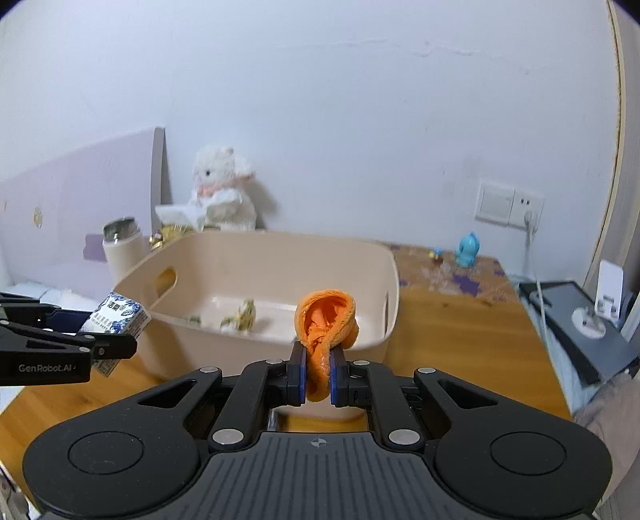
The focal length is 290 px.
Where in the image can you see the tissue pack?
[118, 318]

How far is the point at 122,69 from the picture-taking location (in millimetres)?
569

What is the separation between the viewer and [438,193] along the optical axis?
595 mm

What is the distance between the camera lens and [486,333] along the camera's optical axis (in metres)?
0.39

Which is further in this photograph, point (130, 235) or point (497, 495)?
point (130, 235)

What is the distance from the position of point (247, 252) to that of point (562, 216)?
2.326ft

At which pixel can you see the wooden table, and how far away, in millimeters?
[460, 336], 391 millimeters

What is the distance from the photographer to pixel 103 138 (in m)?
0.69

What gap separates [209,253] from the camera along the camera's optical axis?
1.390ft

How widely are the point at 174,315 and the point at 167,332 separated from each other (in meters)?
0.16

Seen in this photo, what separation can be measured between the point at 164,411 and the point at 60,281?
1.31 metres

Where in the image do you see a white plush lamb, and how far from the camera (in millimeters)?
[222,188], 590 millimeters

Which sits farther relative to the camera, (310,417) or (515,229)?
(515,229)

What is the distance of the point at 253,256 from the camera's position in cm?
41.7

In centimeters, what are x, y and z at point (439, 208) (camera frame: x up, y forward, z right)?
(16.3, 61.0, 26.9)

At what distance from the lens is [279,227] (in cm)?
72.2

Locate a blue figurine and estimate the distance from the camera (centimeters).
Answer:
[466, 250], 56.2 centimeters

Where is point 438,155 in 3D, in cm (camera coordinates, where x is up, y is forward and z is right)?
(26.7, 55.4, 25.6)

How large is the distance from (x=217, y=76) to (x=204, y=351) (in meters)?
0.65

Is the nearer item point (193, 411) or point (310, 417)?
point (193, 411)

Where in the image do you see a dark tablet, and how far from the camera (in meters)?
[571, 340], 0.416 meters

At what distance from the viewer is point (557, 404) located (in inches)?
10.42

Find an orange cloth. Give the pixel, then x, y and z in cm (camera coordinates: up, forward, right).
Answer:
[326, 320], at (-1.8, 13.7, 0.4)
